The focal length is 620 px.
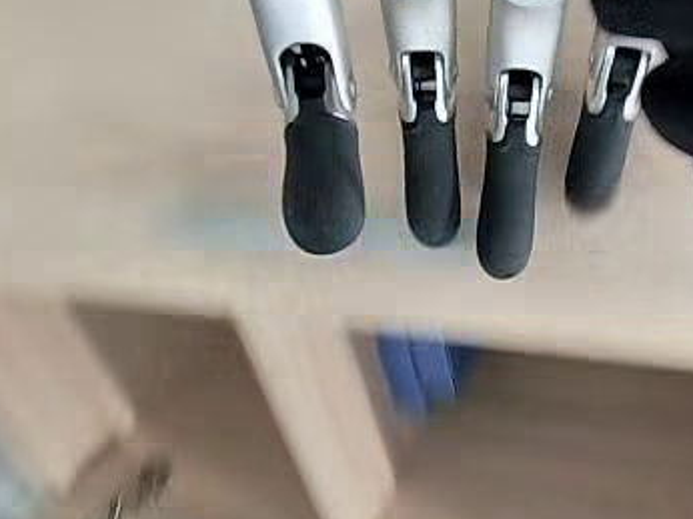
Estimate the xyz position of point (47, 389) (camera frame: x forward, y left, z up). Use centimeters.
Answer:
(79.0, 32.4, -14.4)

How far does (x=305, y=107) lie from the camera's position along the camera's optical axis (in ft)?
0.418

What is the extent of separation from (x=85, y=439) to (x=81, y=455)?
0.022 m

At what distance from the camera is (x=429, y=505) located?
24.08 inches

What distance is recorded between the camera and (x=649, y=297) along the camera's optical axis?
0.159 meters

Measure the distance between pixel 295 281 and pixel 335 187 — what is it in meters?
0.085

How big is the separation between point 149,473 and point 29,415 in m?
0.142

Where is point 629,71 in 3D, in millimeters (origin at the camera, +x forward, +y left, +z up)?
(125, -60, 40)

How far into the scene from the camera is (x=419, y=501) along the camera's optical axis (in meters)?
0.617

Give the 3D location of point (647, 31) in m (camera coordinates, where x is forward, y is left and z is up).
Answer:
(0.055, -0.028, 0.022)

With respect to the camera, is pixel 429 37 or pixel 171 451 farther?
pixel 171 451

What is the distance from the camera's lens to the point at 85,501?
76.7 cm

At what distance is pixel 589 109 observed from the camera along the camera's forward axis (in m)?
0.143

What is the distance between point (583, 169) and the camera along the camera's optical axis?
152 mm

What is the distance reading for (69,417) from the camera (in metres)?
0.812

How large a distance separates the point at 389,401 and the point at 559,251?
1.588 feet

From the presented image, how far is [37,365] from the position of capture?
77.8 centimetres

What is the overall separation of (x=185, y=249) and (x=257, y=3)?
0.423ft

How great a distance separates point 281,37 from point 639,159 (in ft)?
0.328
